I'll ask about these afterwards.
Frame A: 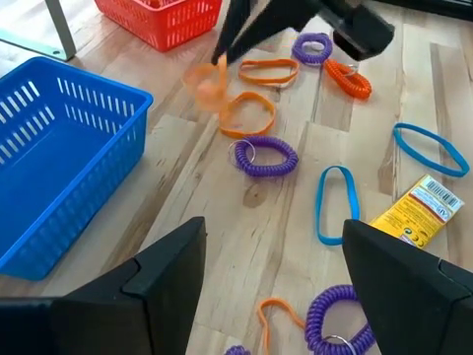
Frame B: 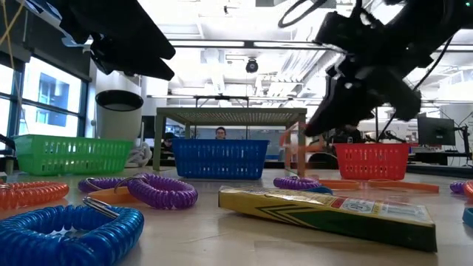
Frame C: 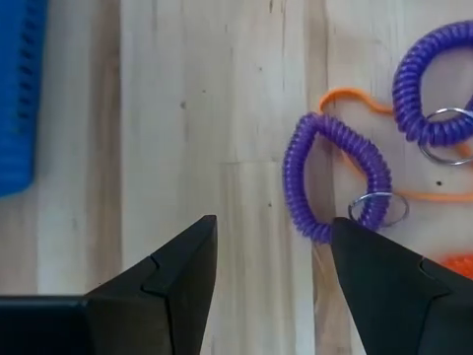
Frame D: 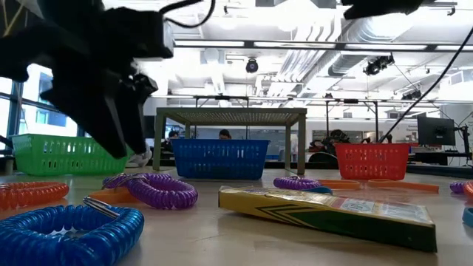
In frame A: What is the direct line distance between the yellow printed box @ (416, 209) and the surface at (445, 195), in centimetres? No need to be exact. 3 cm
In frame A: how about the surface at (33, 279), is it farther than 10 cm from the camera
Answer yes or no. yes
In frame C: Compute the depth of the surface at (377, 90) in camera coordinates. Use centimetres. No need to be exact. 14 cm
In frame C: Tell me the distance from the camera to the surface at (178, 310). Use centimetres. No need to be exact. 7 cm
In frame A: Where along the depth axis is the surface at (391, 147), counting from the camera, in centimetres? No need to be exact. 30 cm
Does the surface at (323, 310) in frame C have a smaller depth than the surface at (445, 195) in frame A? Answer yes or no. yes
